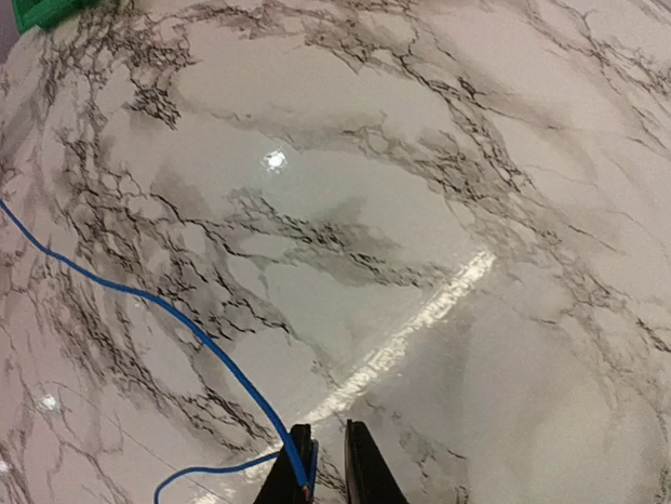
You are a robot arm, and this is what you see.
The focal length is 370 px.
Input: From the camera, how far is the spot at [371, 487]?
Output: around 0.064 metres
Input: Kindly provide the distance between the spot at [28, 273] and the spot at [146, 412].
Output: around 0.166 metres
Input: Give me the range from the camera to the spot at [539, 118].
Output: around 0.162 metres
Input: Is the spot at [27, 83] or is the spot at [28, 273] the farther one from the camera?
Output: the spot at [27, 83]
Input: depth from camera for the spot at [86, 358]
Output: around 0.190 metres
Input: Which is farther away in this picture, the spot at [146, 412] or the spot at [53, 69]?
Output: the spot at [53, 69]
